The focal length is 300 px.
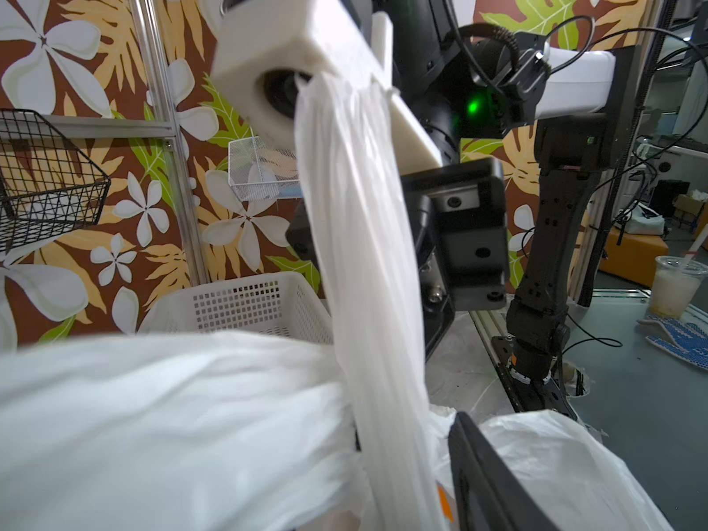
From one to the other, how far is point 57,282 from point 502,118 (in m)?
0.67

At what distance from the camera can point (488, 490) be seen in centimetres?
6.2

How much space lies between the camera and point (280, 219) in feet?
2.58

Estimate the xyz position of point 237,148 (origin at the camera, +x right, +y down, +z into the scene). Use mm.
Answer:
(-261, -249, 693)

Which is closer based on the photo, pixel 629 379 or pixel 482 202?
pixel 482 202

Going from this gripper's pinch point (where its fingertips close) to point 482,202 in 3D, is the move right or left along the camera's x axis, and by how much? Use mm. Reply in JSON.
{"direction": "right", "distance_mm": 47}

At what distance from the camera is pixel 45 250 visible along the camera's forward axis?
495mm

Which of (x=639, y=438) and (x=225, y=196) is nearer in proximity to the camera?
(x=639, y=438)

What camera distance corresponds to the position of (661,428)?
16.47 inches

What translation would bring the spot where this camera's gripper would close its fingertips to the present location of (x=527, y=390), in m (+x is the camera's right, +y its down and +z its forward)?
(0.286, 0.147, 0.385)

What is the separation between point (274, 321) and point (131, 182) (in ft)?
1.30

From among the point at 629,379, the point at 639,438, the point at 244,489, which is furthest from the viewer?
the point at 629,379

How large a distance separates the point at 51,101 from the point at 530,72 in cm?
66.7

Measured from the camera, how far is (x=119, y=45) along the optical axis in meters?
0.60

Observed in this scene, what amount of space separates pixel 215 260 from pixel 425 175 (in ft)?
2.77

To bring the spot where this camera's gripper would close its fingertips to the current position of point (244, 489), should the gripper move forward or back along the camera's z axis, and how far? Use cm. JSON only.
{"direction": "back", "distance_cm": 2.3}

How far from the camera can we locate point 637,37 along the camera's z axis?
54.1 centimetres

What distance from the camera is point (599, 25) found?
548 mm

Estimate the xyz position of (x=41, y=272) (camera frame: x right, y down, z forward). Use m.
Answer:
(-0.476, 0.010, 0.492)

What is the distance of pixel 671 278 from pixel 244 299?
97.5cm

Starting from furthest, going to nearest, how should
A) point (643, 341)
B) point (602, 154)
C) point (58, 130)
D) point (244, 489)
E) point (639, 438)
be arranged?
1. point (643, 341)
2. point (58, 130)
3. point (639, 438)
4. point (602, 154)
5. point (244, 489)

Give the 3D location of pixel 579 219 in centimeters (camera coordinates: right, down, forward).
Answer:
(32.4, -6.2, 40.0)

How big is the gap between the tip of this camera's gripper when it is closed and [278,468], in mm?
33

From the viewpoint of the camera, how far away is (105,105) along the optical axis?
58.1cm

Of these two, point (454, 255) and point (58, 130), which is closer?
point (454, 255)

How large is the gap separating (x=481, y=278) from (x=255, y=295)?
0.59 metres

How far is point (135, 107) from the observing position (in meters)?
0.65
